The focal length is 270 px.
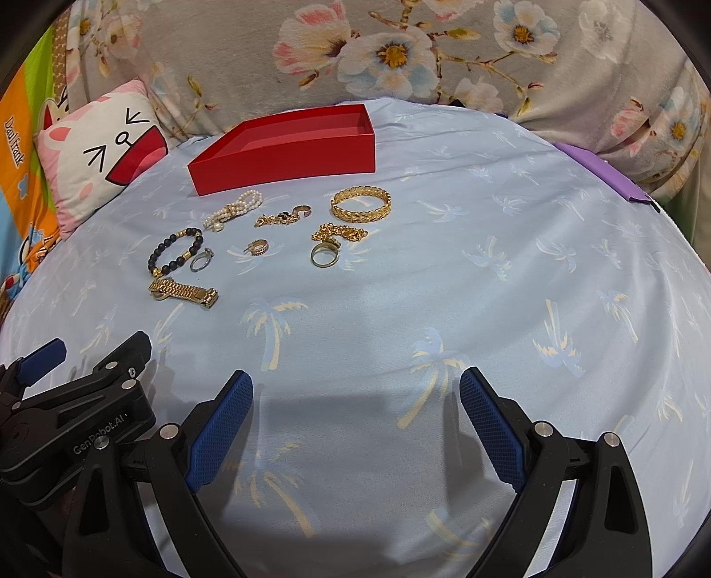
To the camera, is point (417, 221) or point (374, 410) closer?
point (374, 410)

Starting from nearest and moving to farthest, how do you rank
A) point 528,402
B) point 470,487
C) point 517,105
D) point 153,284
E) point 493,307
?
point 470,487
point 528,402
point 493,307
point 153,284
point 517,105

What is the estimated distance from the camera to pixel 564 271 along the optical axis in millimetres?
176

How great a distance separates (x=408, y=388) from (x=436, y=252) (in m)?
0.11

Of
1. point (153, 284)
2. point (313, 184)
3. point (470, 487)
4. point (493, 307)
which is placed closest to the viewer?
point (470, 487)

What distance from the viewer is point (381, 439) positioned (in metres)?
0.11

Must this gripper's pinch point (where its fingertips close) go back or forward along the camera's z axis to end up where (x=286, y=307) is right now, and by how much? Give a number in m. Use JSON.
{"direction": "forward", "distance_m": 0.039}

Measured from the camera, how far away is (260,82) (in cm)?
46.6

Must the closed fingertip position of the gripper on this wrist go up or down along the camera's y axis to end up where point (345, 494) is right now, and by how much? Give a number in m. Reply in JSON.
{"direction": "down", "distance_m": 0.046}

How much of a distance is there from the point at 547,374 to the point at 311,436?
0.426 ft

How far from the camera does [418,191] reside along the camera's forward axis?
0.26 m

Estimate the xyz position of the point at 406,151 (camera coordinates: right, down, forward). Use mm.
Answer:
(72, -212, 352)

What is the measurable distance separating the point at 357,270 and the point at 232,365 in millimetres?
102

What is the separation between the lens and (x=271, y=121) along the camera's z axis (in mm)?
433

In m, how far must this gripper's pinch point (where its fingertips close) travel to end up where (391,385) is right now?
0.02

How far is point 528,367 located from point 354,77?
25.32 inches

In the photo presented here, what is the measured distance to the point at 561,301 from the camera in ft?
0.51

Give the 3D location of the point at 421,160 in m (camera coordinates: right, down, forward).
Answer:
(0.087, -0.187, 0.331)

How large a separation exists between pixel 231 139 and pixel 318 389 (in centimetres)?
46.1

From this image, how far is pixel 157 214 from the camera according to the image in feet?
0.96

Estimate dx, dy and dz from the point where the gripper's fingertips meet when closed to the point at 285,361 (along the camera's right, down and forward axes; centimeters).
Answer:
(-4.0, -0.3, 1.3)

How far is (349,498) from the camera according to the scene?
0.308 ft

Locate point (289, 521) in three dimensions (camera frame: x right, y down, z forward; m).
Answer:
(-0.029, 0.094, 0.086)

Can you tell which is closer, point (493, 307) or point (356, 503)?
point (356, 503)

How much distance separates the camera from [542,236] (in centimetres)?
20.6

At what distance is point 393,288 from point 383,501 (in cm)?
12.3

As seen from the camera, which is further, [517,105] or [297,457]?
[517,105]
